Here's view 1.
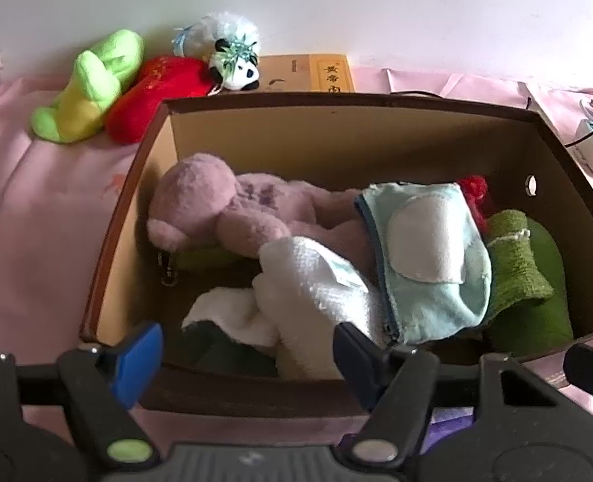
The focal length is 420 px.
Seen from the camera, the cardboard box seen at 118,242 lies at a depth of 8.5 in.
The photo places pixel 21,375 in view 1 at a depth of 3.1 in.
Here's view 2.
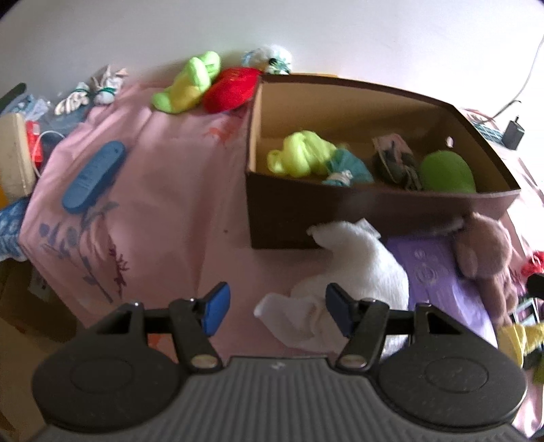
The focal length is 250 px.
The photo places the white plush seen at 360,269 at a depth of 6.6 in.
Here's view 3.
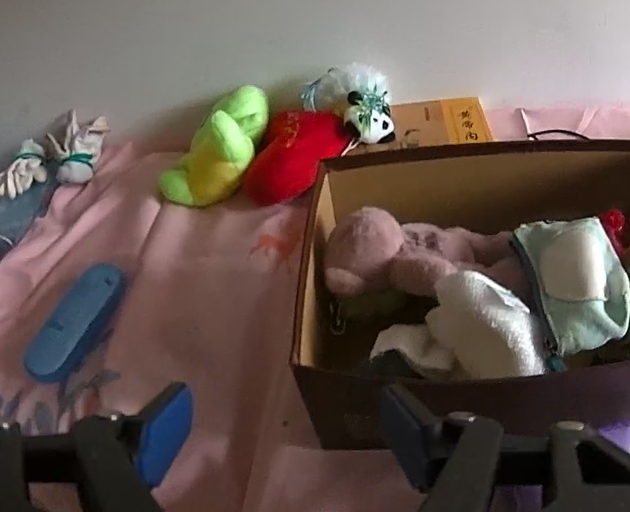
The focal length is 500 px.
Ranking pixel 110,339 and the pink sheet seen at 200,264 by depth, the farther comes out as the pink sheet seen at 200,264.
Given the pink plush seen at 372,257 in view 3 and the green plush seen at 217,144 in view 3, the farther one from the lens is the green plush.
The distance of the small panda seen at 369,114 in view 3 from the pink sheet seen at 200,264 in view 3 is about 10.3 in.
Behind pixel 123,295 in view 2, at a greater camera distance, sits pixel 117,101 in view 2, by 8.0 in.
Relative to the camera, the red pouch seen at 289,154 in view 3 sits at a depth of 21.2 in.
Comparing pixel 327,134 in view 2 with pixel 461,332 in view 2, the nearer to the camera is pixel 461,332 in view 2.
